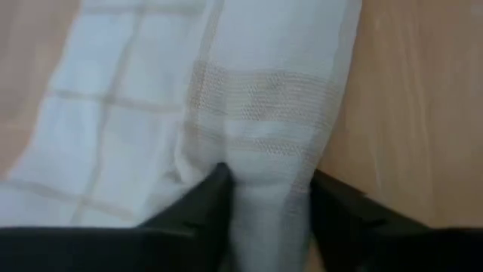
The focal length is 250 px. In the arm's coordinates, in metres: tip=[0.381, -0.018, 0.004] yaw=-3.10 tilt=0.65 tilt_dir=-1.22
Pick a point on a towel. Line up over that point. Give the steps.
Towel: pixel (226, 113)
Spot straight below the gripper: (266, 181)
Offset right in the image ~ -0.017 m
Offset up in the image ~ 0.032 m
Image right, in the arm's axes = (cos(yaw), sin(yaw)) = (cos(-3.10), sin(-3.10)) = (-0.999, -0.042)
Image up, in the arm's axes = (-sin(yaw), cos(yaw)) = (0.042, -0.999)
Move = offset right * image right + offset up * image up = -0.017 * (-0.999, -0.042) + 0.032 * (0.042, -0.999) = (0.018, -0.031) m
Goal = tip + move = (0.381, -0.018) + (0.018, -0.031) = (0.399, -0.049) m
Distance to move = sqrt(0.018**2 + (-0.031)**2) = 0.036 m
Already lined up (within 0.02 m)? 0.036 >= 0.02, so no
